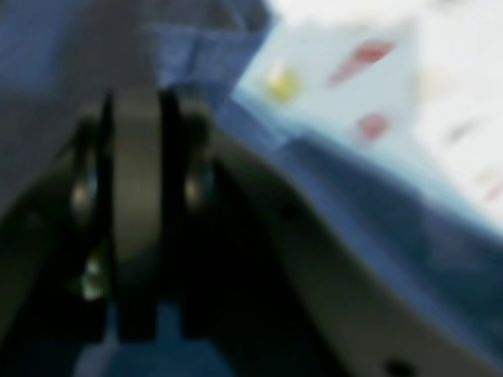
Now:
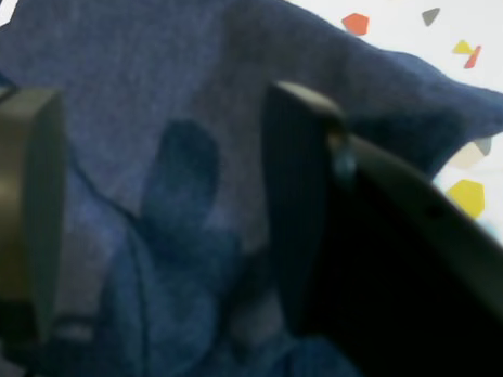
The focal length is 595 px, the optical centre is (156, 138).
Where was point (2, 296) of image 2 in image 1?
on the gripper
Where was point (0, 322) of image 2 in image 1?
on the gripper
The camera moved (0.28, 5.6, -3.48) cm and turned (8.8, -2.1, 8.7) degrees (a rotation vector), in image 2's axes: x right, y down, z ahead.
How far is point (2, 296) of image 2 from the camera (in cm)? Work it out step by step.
In image 1: it moves with the camera, so can't triangulate
Estimated depth ~ 8.7 cm
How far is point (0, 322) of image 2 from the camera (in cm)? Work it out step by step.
In image 1: it moves with the camera, so can't triangulate
Estimated depth ~ 8.9 cm
